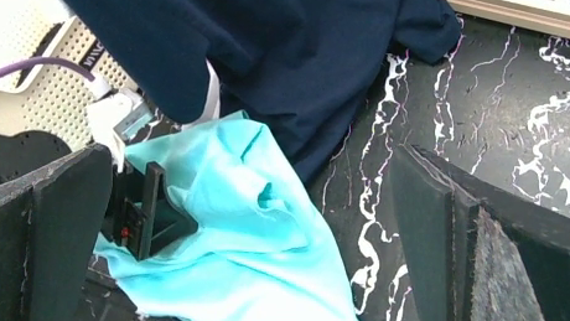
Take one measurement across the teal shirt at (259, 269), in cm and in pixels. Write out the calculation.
Physical span ≈ 17.7 cm
Opposite edges: (179, 319), (329, 227)
Apparent span = sqrt((329 - 179)^2 + (319 - 227)^2) = 176 px
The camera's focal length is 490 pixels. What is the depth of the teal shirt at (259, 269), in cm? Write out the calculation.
Distance = focal length * physical span / apparent span = 490 * 17.7 / 176 = 49.3 cm
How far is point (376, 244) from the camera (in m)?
0.467
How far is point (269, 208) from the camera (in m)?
0.470
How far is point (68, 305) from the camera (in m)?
0.116
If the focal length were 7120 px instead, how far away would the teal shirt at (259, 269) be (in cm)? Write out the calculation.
Distance = focal length * physical span / apparent span = 7120 * 17.7 / 176 = 716.0 cm
